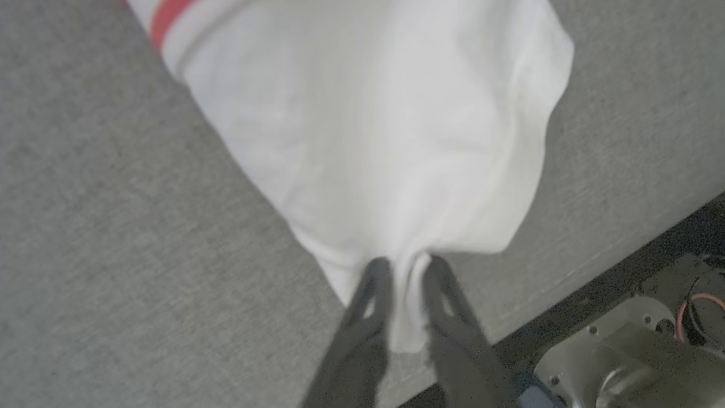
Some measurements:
Question: 20 cm: is the spot at column 163, row 9 farther than that from the camera? Yes or no?
Answer: no

Question: Which is the more distant of the spot at column 318, row 109 and the spot at column 597, row 50?
Answer: the spot at column 597, row 50

Question: Could you work out the distance between the spot at column 597, row 50 and the spot at column 318, row 109?
Answer: 9.6 cm

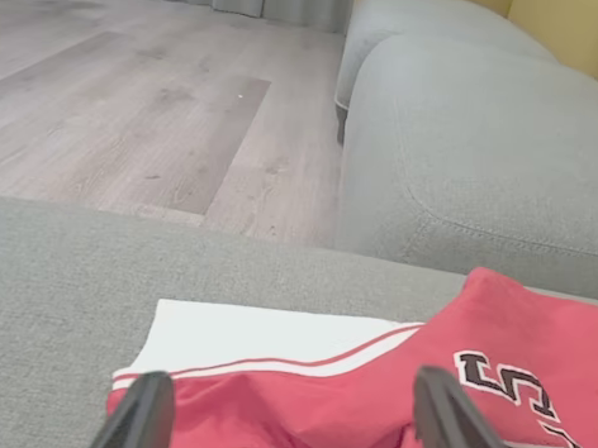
Question: 400 cm: is the spot at column 100, row 65 farther than that from the camera? Yes or no?
Answer: no

Question: Which is the more distant of the spot at column 305, row 182 and the spot at column 100, row 48?
Answer: the spot at column 100, row 48

Question: Could you work out the distance between the spot at column 385, row 95 and the spot at column 112, row 387?
Answer: 90.0 cm

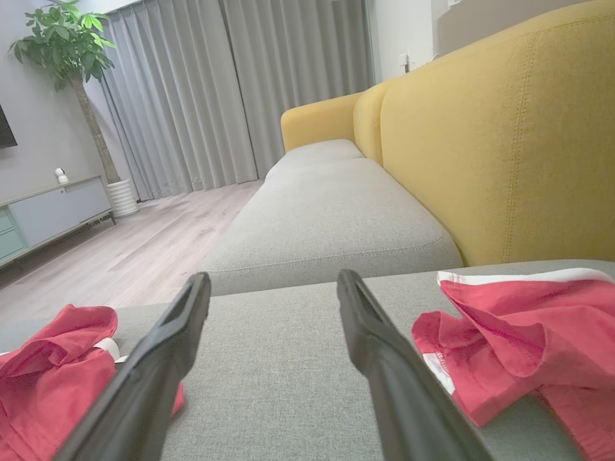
Question: 20 cm: is the spot at column 332, row 381 farther than that from the camera? Yes or no?
Answer: yes

Question: Which is the more distant of the spot at column 172, row 142 and the spot at column 534, row 412?
Answer: the spot at column 172, row 142

Question: Could you work out the distance between the spot at column 215, row 258 and the spot at column 534, row 412?
Answer: 60.3 cm

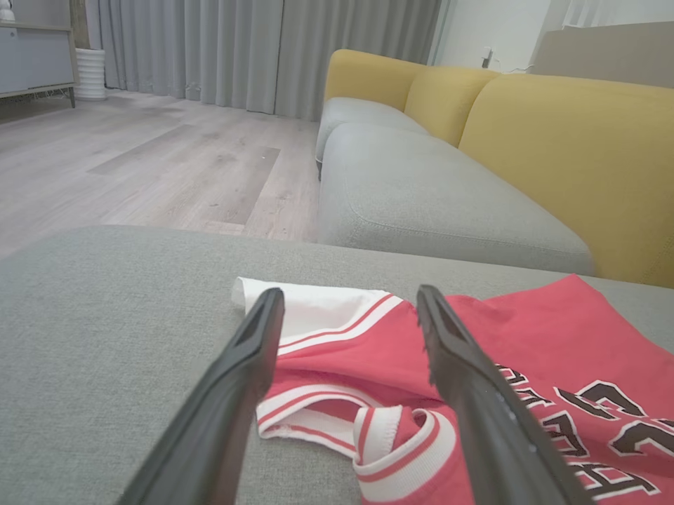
Question: 100 cm: is the spot at column 523, row 45 farther than that from the camera? Yes or no?
Answer: yes

Question: Which is the more distant of the spot at column 152, row 179 and the spot at column 93, row 43?
Answer: the spot at column 93, row 43

Question: Could you work out the distance between the spot at column 173, row 47 and the spot at column 93, row 43?
Answer: 65.7 cm

